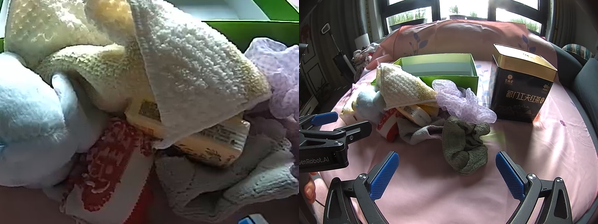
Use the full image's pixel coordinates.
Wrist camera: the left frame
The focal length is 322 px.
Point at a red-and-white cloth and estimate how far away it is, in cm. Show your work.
Location: (110, 177)
Opposite edges: (82, 159), (150, 200)
Apparent size = sqrt((150 - 82)^2 + (200 - 159)^2) = 79 px
Real size ≈ 5.0 cm
Distance = focal length * real size / apparent size = 322 * 5.0 / 79 = 20.4 cm
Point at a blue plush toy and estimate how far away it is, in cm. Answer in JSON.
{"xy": [16, 130], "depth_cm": 15.3}
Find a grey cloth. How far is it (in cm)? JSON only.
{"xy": [230, 182], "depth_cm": 19.4}
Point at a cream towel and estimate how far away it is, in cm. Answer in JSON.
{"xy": [189, 62], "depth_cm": 14.9}
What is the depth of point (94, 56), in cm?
16.9
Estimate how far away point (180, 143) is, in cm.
18.9
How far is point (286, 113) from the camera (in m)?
0.186
